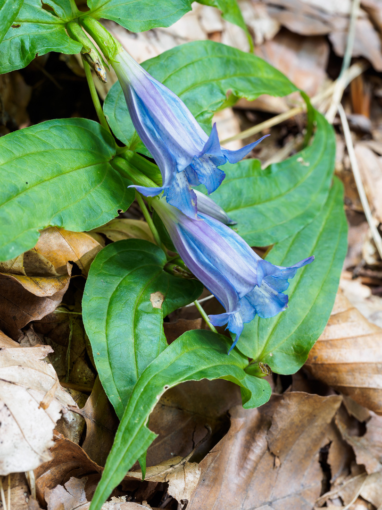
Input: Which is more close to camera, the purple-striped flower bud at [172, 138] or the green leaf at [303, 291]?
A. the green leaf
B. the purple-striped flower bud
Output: B.
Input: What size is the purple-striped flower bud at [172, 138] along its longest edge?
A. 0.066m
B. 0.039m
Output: B.
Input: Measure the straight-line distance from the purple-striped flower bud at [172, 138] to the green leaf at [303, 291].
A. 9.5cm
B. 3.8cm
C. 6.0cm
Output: C.
